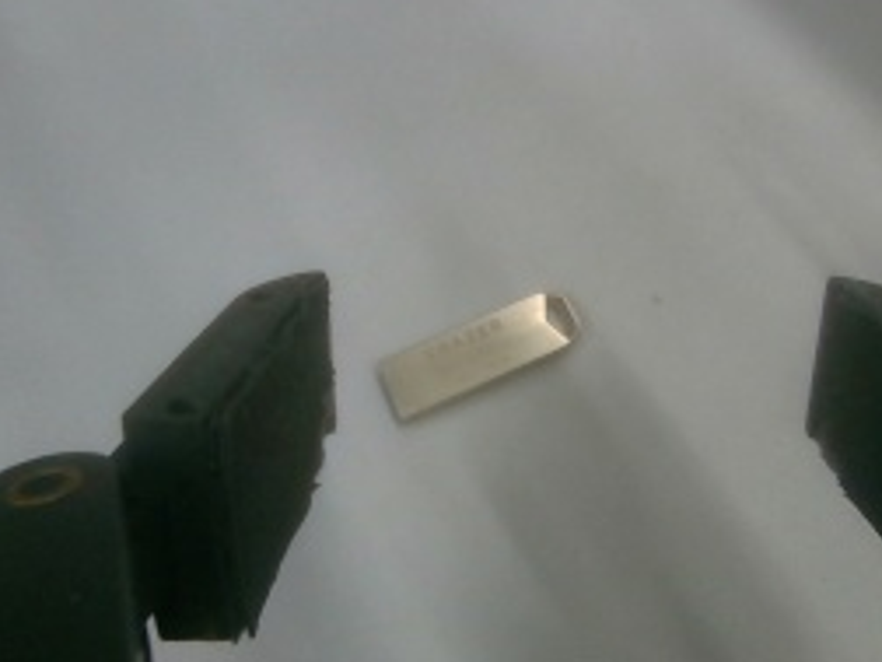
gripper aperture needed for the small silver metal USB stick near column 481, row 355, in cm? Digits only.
1.2
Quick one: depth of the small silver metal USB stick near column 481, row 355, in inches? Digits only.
5.7
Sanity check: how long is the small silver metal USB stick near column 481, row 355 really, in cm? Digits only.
3.9
